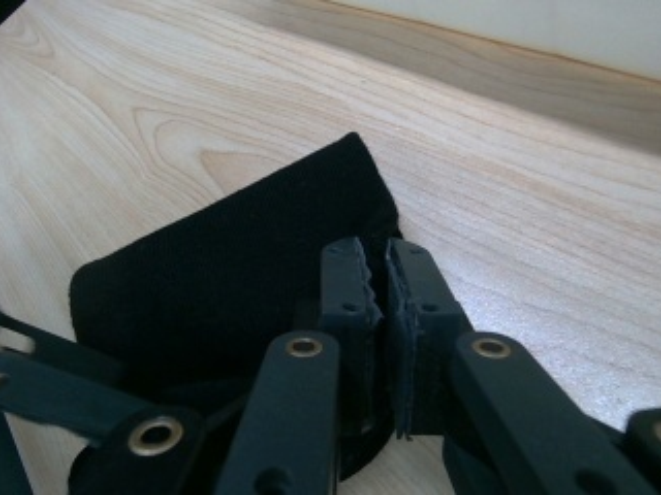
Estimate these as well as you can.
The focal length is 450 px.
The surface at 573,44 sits 13.8 centimeters from the camera.
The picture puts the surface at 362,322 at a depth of 6.7 centimeters.
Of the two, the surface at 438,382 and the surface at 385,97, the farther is the surface at 385,97.
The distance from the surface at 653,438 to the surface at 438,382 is 2.8 centimeters.
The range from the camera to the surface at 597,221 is 11.9 centimeters.
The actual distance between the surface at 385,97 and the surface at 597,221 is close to 8.9 centimeters.
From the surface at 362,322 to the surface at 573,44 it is 12.4 centimeters.
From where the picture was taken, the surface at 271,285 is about 11.1 centimeters away.
